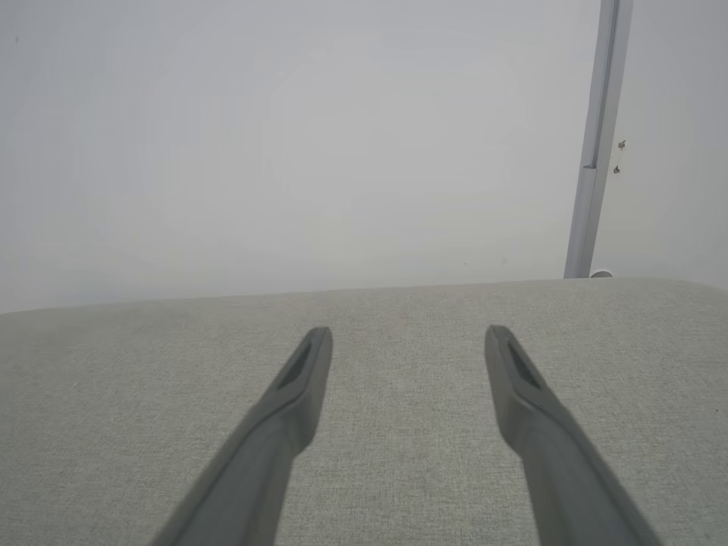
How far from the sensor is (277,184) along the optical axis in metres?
0.58

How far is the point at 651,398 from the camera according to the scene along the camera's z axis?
0.25 metres

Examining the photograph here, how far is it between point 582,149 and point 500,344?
0.54 meters

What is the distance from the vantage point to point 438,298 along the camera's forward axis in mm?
423

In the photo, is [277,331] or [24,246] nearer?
[277,331]

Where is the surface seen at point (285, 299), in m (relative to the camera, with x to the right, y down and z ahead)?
(-0.094, 0.033, 0.464)

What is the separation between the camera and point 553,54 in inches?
18.06

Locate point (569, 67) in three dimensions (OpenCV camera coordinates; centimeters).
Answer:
(27.0, -27.1, 46.3)

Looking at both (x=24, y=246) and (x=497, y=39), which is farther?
(x=24, y=246)

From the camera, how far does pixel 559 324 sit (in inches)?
13.77

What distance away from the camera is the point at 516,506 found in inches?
7.97

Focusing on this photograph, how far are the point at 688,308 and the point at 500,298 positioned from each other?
196 millimetres

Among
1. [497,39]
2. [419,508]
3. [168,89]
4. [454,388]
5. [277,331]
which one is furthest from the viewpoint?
[168,89]

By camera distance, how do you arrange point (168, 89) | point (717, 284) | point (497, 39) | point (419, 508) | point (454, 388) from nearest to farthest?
point (419, 508) → point (454, 388) → point (497, 39) → point (168, 89) → point (717, 284)

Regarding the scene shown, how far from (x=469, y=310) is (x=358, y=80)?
343 mm

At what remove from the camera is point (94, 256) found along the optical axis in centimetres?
66.4

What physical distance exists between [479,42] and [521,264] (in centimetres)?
33.0

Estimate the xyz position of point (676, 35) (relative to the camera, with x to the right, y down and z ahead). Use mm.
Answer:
(437, -335, 467)

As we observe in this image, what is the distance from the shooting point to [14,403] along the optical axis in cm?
34.7

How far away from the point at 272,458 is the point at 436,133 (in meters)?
0.52

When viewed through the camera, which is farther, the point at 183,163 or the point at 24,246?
the point at 24,246

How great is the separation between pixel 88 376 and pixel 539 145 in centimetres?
59.6

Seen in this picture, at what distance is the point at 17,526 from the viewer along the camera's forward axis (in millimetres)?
240
